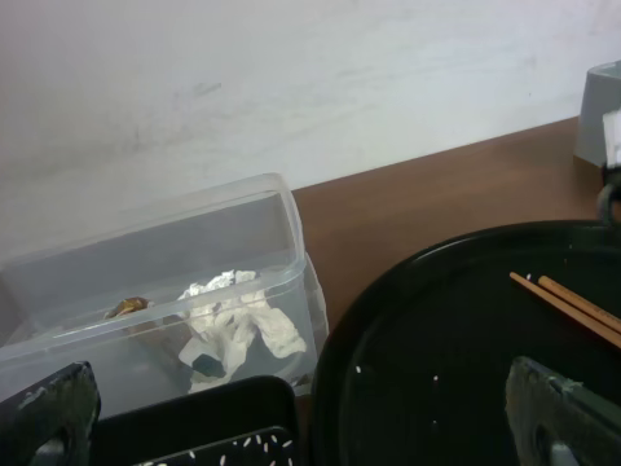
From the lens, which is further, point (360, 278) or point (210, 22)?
point (210, 22)

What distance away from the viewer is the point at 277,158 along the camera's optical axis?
0.61 m

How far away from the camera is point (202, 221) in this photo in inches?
16.97

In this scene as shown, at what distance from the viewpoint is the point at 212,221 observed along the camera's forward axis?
432mm

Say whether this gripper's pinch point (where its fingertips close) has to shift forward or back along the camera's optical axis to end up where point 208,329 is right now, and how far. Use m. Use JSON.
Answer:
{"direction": "forward", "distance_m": 0.168}

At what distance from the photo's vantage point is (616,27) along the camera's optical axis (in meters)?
0.59

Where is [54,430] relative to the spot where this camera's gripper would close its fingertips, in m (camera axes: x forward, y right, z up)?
(-0.016, -0.047, -0.004)

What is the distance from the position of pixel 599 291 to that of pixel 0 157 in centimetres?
69.5

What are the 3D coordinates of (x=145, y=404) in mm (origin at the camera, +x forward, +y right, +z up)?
(286, -114, -118)

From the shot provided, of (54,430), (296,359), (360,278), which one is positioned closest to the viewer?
(54,430)

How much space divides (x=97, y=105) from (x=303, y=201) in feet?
0.98

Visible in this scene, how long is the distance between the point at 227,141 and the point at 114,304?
0.27 meters

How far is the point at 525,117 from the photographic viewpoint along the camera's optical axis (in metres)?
0.64

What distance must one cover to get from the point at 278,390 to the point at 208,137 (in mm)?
412

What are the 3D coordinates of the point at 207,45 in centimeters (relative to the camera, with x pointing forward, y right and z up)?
(52.9, -13.1, 23.7)

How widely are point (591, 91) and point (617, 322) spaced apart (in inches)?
12.26

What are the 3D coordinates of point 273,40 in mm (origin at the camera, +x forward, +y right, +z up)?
(538, -48, 247)

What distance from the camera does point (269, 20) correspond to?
0.53m

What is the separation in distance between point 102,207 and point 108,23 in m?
0.25

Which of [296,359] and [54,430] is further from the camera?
[296,359]

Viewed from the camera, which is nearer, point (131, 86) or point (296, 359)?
point (296, 359)

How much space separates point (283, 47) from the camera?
0.54 m

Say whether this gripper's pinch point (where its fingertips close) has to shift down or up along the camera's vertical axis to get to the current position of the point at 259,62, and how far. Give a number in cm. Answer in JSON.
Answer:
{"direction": "up", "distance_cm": 25.7}

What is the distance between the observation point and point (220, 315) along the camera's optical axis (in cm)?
25.8

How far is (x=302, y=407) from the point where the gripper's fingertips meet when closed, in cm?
21.2

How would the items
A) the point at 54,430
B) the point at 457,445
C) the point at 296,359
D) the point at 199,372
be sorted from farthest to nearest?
the point at 296,359
the point at 199,372
the point at 457,445
the point at 54,430

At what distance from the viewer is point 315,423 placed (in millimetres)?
261
